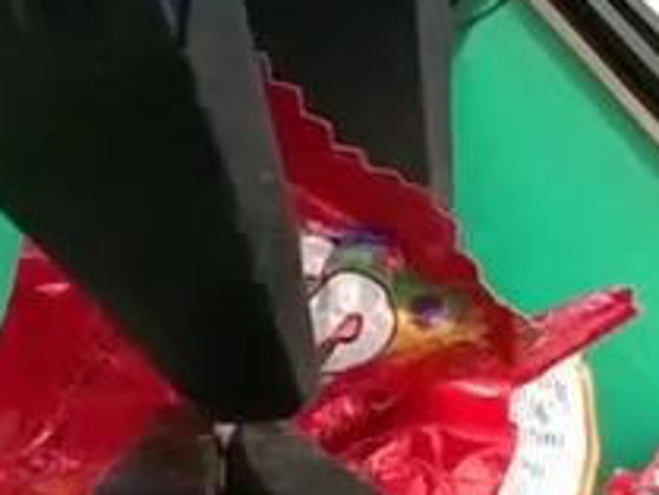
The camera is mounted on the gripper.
(1) Estimate how far from the lens pixel (86, 436) is. Report lengths in centimetres.
Solution: ~11.4 cm
(2) Pixel (512, 143) or pixel (193, 361), which one's closer?
Solution: pixel (193, 361)
(3) What is the distance between the camera and pixel (310, 86)? Report lengths in centimetres.
Solution: ~11.7 cm
(4) what is distance between pixel (310, 86) and pixel (193, 361)
Report lengths in centimetres.
Solution: ~3.9 cm
